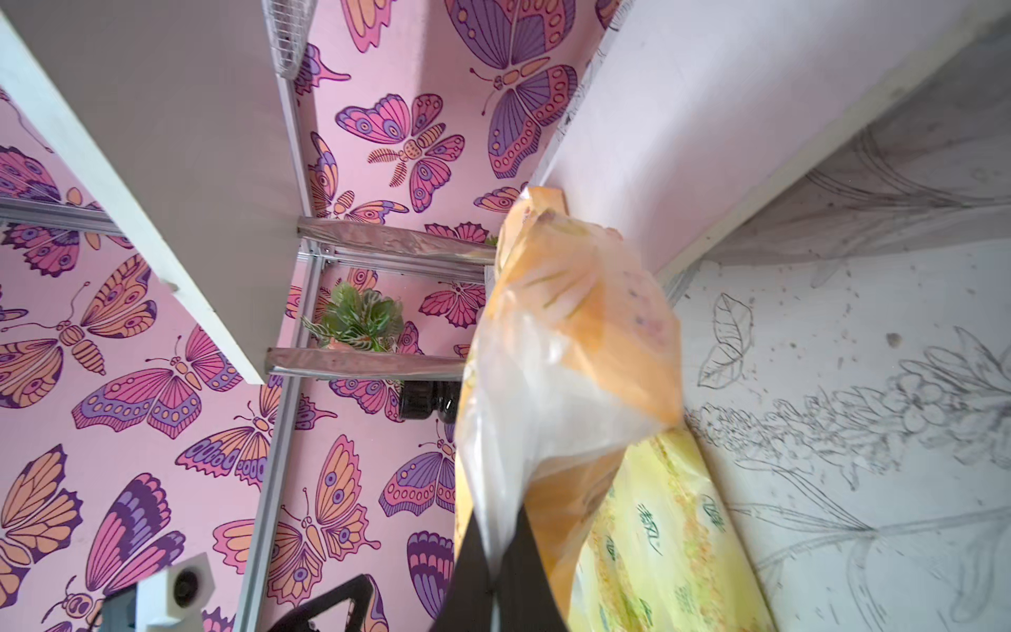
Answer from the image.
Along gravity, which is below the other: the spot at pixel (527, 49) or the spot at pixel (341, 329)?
The spot at pixel (527, 49).
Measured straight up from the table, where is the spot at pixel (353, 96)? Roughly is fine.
30 centimetres.
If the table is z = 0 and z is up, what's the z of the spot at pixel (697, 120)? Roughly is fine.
7 centimetres.
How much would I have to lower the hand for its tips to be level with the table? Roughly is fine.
20 centimetres.
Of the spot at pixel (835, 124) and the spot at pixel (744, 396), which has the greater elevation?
The spot at pixel (835, 124).
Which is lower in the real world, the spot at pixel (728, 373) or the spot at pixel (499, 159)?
The spot at pixel (728, 373).
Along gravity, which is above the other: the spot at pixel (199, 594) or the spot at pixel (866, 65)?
The spot at pixel (199, 594).
